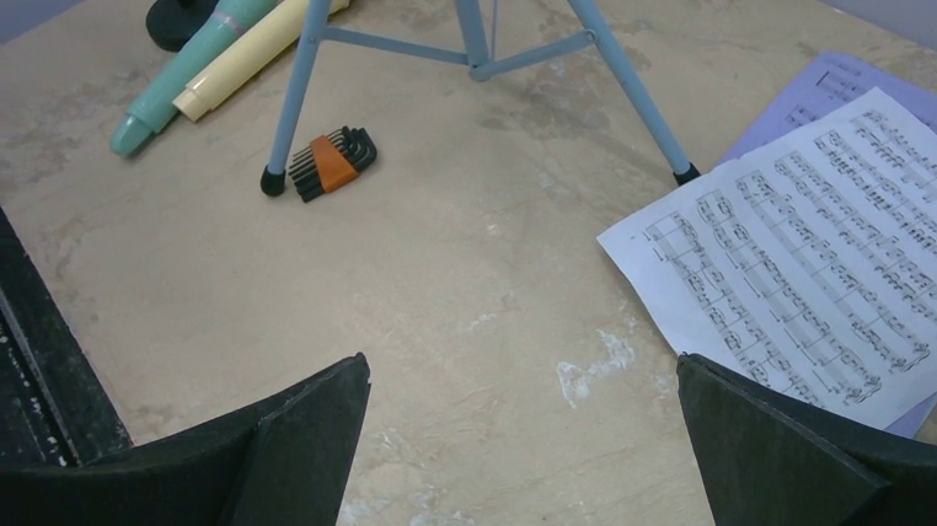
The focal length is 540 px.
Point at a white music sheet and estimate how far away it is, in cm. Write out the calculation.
Position in the image: (830, 267)
Edge pixels: (766, 145), (935, 390)
Size in pixels = √((935 − 766)² + (390 − 145)²) = 298 px
Real size ≈ 21.1 cm
Depth = focal length × real size / size in pixels = 540 × 21.1 / 298 = 38.2 cm
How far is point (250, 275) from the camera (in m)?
0.435
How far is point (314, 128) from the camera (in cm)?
51.0
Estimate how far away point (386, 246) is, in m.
0.437
